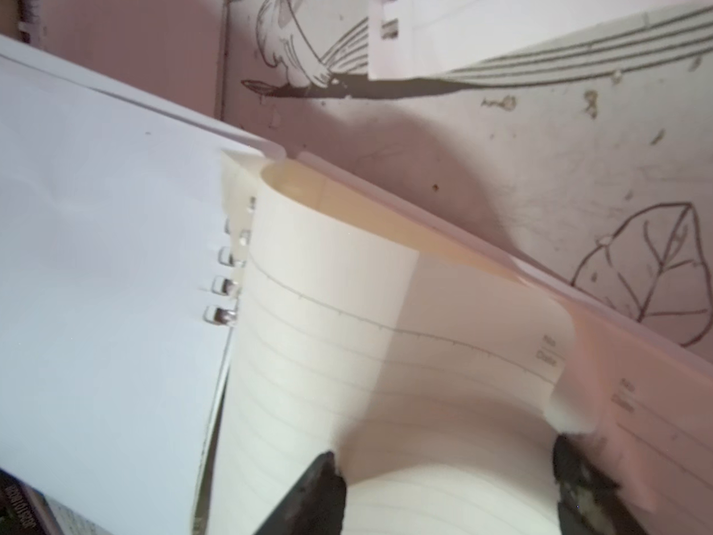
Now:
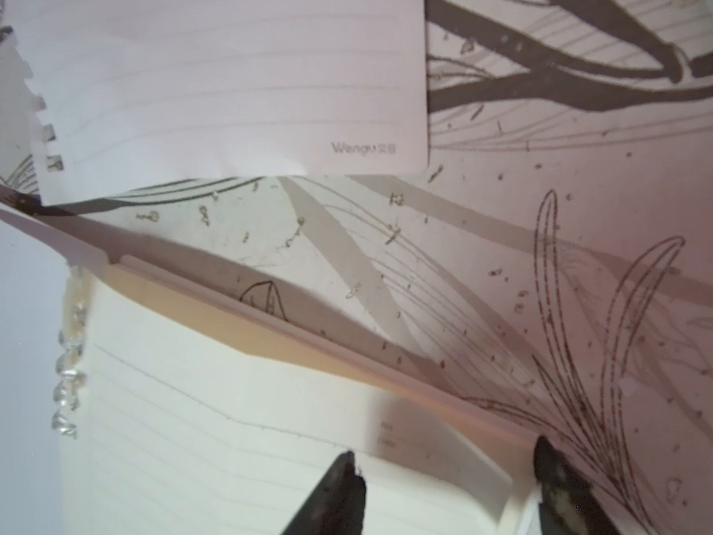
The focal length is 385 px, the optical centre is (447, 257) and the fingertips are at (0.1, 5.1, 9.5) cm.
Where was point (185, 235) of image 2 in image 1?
[551, 130]
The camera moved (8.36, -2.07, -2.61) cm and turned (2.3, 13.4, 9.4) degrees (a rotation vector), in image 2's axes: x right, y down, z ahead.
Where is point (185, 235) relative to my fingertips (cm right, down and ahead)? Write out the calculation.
In image 1: (551, 130)
Lens distortion: small
Corrected for the turn = (551, 130) rotated by (-2.3, -13.4, -9.4) degrees = (438, 143)
Disparity in x = 438 - 185 = 253 px
Pixels from centre = 438 - 447 = -9 px
Depth = (focal length * move right - pixels from centre * move ahead) / disparity = (385 * 8.36 - (-9) * (-2.61)) / 253 = (3218.6 - 23.49) / 253 = 3195.11 / 253 = 12.6 cm
Right of the camera = (x - centre x) * depth / focal length = (185 - 447) * 12.6 / 385 = -8.6 cm
Down from the camera = (y - centre y) * depth / focal length = (235 - 257) * 12.6 / 385 = -0.7 cm
Offset = (right, down, depth) - fingertips = (-8.6, -0.7, 12.6) - (0.1, 5.1, 9.5) = (-8.7, -5.8, 3.1) cm
Between the fingers? no
